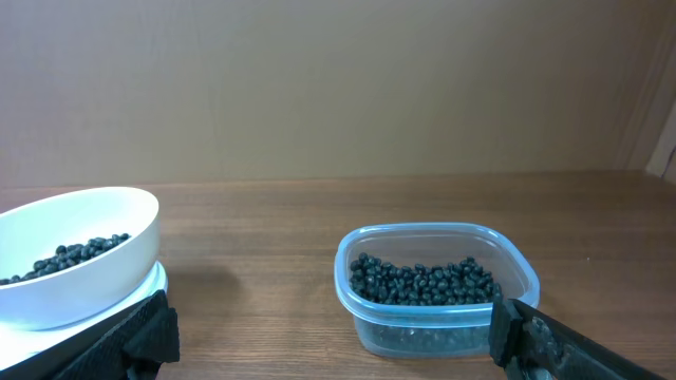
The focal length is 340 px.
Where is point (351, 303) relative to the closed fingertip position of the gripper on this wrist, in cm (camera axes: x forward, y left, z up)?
(16.2, -1.3, -5.1)

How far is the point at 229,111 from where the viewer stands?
578 mm

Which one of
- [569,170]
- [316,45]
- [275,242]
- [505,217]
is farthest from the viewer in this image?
[569,170]

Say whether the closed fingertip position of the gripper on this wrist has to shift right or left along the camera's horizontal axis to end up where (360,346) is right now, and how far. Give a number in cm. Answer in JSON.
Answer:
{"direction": "right", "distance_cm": 2.3}

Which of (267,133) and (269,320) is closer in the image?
(269,320)

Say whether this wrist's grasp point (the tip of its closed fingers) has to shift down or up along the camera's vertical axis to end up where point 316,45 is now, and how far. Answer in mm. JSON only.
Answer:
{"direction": "up", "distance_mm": 257}

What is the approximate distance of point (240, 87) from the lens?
560mm

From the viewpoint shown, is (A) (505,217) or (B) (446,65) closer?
(A) (505,217)

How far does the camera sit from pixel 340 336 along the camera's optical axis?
0.314 meters

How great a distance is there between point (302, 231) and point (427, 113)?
0.289m

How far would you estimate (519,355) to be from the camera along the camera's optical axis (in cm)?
8.4

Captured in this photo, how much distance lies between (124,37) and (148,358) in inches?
23.51

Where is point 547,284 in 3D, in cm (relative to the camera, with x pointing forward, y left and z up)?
(36.2, -22.7, -10.1)

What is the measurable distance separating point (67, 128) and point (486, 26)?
71.9cm

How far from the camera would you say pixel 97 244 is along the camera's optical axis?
1.190 feet

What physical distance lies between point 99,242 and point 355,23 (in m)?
0.443

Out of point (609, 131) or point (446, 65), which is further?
point (609, 131)

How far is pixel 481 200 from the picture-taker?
0.533m

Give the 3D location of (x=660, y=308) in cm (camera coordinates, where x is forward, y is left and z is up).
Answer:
(32.7, -31.3, -11.5)

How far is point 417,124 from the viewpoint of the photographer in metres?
0.579

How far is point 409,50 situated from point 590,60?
0.284m

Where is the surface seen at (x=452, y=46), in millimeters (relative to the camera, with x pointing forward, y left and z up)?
(524, -182, 219)

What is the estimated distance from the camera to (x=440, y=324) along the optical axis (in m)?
0.240

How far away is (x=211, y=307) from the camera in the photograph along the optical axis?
351 mm

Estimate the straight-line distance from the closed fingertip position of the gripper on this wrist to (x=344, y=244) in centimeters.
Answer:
22.6

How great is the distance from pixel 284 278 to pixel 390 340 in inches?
6.13

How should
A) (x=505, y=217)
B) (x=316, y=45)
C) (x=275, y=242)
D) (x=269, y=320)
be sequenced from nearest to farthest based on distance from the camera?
(x=269, y=320), (x=275, y=242), (x=505, y=217), (x=316, y=45)
